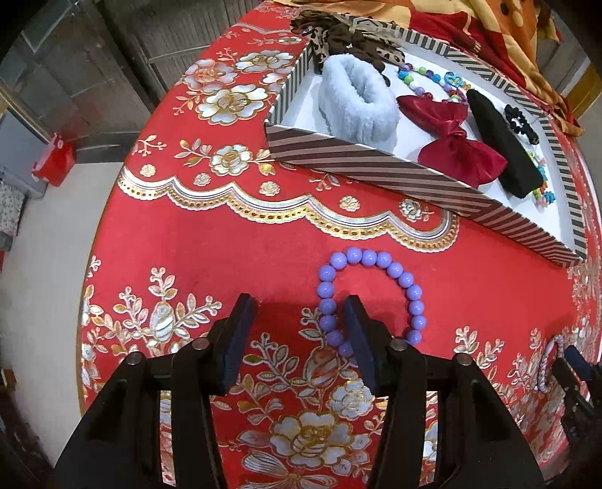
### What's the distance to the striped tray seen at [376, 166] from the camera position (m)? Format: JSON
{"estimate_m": 0.120}

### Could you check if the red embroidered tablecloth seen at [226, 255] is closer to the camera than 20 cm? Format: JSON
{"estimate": true}

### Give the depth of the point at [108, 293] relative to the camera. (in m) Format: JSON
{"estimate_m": 0.125}

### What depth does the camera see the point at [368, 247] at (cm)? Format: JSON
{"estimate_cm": 13.4}

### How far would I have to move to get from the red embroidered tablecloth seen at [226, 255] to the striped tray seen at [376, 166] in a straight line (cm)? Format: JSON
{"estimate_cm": 10.2}

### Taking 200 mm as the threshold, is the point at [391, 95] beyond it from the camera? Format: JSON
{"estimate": false}

